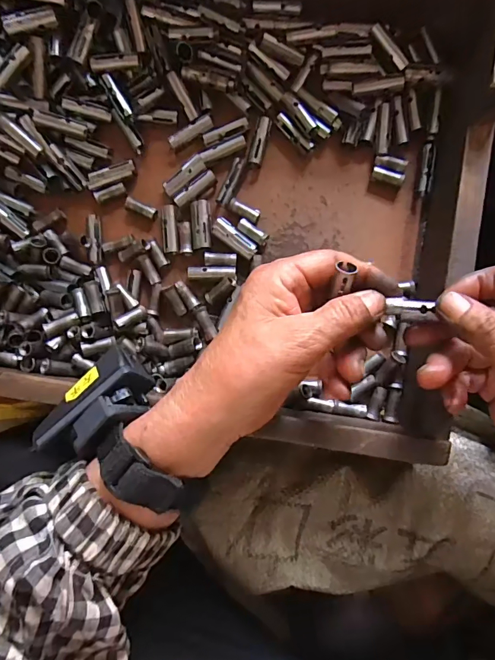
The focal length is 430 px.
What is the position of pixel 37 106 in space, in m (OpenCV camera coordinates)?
(-0.160, -0.170, 0.325)

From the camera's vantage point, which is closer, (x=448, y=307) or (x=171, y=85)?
(x=448, y=307)

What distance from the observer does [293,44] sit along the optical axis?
322 mm

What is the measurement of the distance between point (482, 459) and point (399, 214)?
191mm

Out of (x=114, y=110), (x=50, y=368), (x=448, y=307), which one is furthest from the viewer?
(x=114, y=110)

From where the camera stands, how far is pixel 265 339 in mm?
213

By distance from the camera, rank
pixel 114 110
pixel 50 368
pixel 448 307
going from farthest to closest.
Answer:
pixel 114 110, pixel 50 368, pixel 448 307

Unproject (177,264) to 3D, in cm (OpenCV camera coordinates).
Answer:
(-5.5, -5.1, 33.4)

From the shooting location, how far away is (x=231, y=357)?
213 millimetres

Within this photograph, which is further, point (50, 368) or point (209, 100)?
point (209, 100)

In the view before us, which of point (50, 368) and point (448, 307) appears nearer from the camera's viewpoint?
point (448, 307)

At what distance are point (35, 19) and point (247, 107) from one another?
16.1 cm

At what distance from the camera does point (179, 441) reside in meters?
0.218

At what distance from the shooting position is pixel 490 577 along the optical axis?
31.0 centimetres

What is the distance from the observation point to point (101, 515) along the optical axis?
0.218 m

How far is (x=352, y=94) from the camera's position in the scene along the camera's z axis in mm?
325

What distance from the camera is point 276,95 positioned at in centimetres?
32.7

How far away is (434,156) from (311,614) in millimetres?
539

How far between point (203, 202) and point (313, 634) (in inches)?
20.80

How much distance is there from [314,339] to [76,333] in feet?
0.598

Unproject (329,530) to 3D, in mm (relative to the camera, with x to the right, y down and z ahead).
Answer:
(62, 153, 326)

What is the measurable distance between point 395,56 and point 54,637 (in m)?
0.427

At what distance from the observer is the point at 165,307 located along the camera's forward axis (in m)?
0.331
